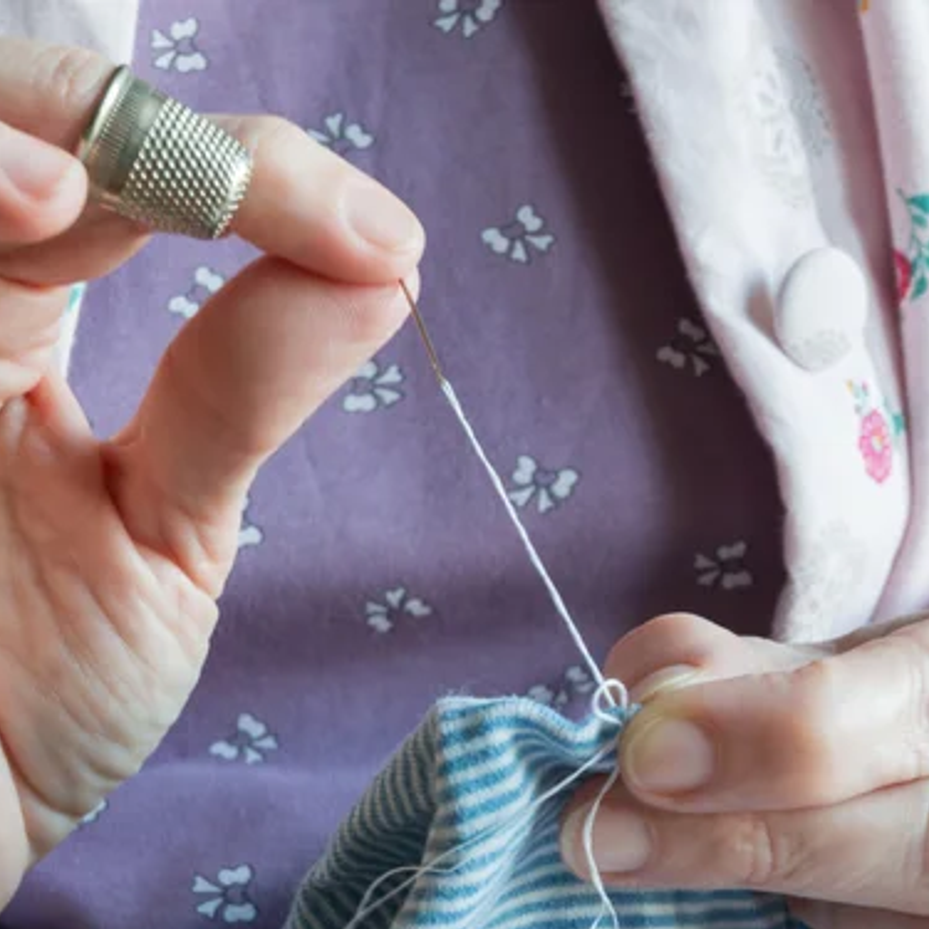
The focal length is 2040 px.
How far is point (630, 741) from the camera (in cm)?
24.8
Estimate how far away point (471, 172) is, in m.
0.342
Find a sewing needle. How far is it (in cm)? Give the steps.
Location: (424, 335)
Edge pixels: (402, 281), (444, 382)
Size in the image = √((444 - 402)² + (382 - 281)²) = 109 px
Actual size ≈ 1.4 cm
Depth = focal length × actual size / size in the image = 2040 × 1.4 / 109 = 26.2 cm
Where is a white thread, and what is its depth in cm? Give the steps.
Location: (541, 571)
Edge pixels: (442, 380), (620, 722)
Size in the image = √((620 - 442)² + (722 - 380)²) = 386 px
Actual size ≈ 5.1 cm
Depth = focal length × actual size / size in the image = 2040 × 5.1 / 386 = 27.0 cm
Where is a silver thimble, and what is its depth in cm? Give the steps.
Location: (164, 162)
Edge pixels: (97, 110), (234, 216)
Size in the image = √((234 - 97)² + (216 - 110)²) = 173 px
Actual size ≈ 2.0 cm
Depth = focal length × actual size / size in the image = 2040 × 2.0 / 173 = 23.6 cm
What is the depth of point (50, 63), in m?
0.240
